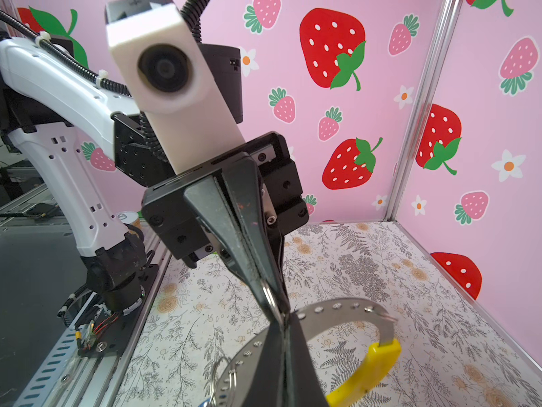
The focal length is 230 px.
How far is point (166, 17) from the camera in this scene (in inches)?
3.84

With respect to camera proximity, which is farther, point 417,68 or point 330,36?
point 417,68

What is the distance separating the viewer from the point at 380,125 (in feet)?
2.285

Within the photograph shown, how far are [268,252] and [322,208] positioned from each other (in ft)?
2.394

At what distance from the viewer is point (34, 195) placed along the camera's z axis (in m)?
0.853

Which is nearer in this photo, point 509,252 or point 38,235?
point 509,252

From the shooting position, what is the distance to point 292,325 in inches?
3.33

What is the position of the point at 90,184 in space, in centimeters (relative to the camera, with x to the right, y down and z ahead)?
(-29.2, -3.0, 39.0)

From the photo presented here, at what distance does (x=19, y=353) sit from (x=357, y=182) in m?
0.867

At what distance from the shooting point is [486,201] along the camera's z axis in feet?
1.641

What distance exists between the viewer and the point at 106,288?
17.05 inches

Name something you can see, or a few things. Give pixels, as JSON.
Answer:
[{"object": "perforated grey band", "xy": [337, 307]}]

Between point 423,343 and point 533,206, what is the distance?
0.331 metres

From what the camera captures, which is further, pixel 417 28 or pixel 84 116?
pixel 417 28

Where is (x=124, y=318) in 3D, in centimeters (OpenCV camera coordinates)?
(-27.9, 20.8, 46.2)

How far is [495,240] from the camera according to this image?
1.578 ft

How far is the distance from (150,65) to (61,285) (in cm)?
63.6

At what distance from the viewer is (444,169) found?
2.001 ft
